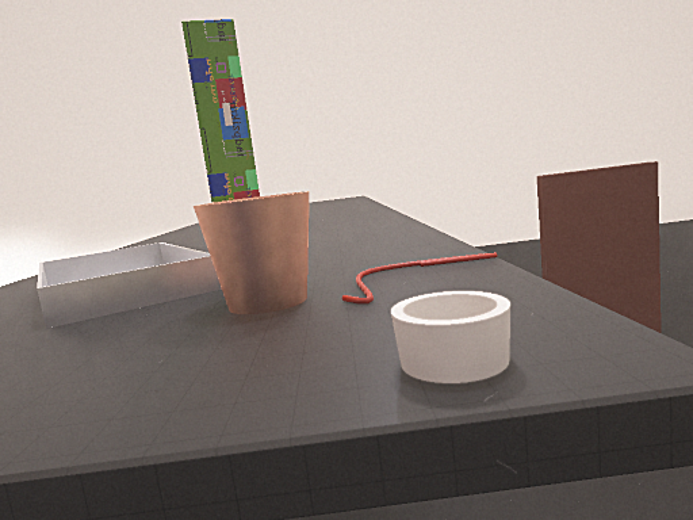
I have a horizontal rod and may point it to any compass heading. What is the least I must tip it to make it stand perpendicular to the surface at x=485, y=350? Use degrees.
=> 5
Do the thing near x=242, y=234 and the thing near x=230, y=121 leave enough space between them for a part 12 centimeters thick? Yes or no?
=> No.
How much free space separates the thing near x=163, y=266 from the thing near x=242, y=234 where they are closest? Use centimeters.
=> 6
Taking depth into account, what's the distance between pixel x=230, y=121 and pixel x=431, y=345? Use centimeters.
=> 33
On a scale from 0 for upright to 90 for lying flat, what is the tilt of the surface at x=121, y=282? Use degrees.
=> 0
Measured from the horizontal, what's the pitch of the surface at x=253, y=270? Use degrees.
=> 81
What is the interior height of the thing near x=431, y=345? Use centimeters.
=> 2
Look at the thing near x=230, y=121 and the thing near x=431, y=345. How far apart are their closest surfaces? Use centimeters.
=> 26
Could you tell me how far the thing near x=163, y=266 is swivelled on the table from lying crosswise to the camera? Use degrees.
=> 58
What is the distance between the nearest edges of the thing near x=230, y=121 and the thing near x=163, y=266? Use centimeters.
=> 1
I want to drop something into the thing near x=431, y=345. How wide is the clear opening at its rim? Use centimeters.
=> 4
